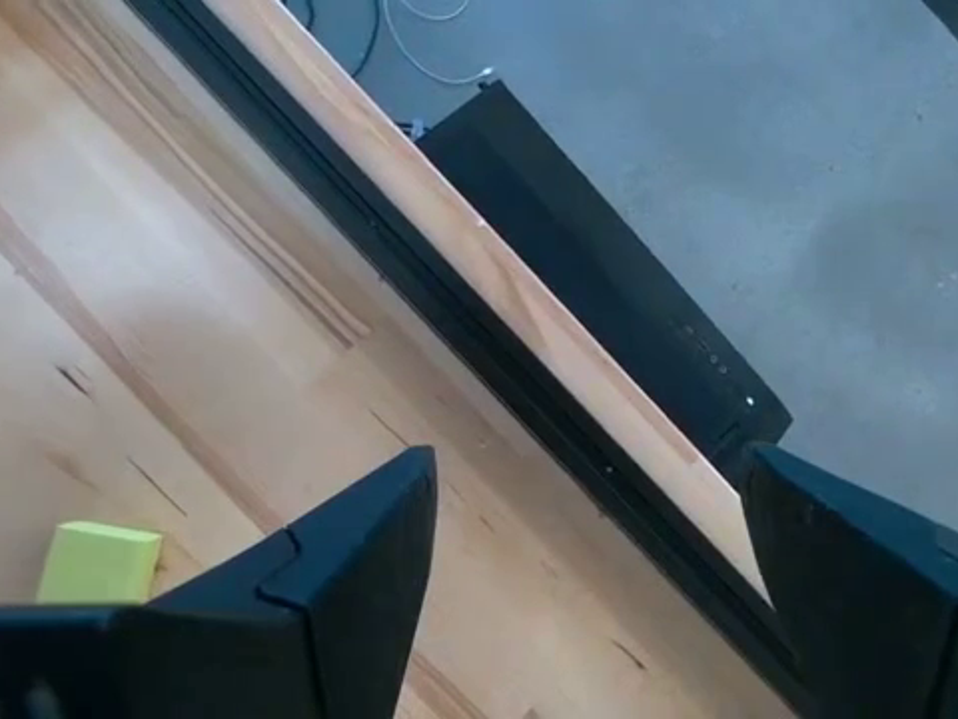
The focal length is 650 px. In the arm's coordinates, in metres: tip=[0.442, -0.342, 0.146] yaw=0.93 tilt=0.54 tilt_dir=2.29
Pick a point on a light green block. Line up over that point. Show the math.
Light green block: at (98, 566)
Spot straight below the gripper: (517, 469)
Offset right in the image ≈ -0.142 m
Offset up in the image ≈ -0.032 m
Image right, in the arm's axes = (cos(yaw), sin(yaw)) = (cos(0.93), sin(0.93)) = (0.598, 0.802)
Image up, in the arm's axes = (-sin(yaw), cos(yaw)) = (-0.802, 0.598)
Move = offset right × image right + offset up × image up = -0.142 × (0.598, 0.802) + (-0.032) × (-0.802, 0.598) = (-0.059, -0.133) m
New position = tip + move = (0.442, -0.342) + (-0.059, -0.133) = (0.383, -0.475) m
Distance to move = √((-0.059)² + (-0.133)²) = 0.145 m
Lined up already (within 0.02 m)? 0.145 ≥ 0.02, so no
